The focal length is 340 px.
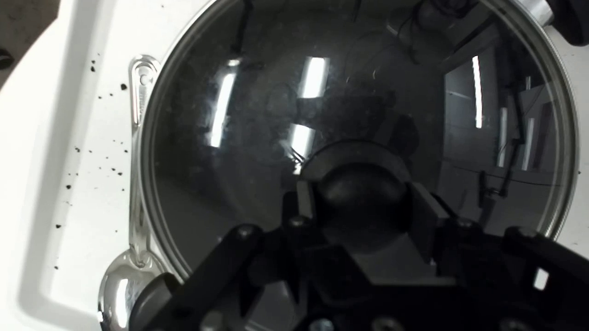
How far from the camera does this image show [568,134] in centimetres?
19.0

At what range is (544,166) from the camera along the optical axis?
0.649 feet

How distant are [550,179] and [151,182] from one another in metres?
0.239

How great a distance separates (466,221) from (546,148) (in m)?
0.111

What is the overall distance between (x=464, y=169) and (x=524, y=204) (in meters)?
0.039

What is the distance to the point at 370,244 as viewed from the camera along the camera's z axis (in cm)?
15.4

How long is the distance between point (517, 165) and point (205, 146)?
0.625 feet

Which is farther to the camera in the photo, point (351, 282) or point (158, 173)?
point (158, 173)

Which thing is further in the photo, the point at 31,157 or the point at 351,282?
the point at 31,157

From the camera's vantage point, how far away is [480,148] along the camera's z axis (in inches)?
8.16

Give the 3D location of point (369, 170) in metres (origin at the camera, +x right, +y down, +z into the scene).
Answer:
(0.034, 0.002, 0.153)

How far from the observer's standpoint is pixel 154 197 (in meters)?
0.210

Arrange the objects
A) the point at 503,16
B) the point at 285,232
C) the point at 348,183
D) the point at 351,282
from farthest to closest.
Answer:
the point at 503,16 > the point at 348,183 > the point at 285,232 > the point at 351,282

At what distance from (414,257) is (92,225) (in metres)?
0.325

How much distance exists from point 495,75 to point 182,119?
0.189 metres

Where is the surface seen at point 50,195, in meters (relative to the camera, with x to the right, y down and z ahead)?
(-0.246, 0.029, 0.341)

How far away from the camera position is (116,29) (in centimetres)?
31.0

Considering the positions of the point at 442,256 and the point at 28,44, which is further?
the point at 28,44

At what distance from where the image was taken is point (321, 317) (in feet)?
0.282

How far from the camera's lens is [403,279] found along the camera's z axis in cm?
19.5

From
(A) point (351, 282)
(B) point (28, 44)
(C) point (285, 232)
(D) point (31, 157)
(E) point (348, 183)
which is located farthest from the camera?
(B) point (28, 44)

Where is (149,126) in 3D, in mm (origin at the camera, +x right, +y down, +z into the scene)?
(-89, -25, 208)

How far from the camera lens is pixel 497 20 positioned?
188mm
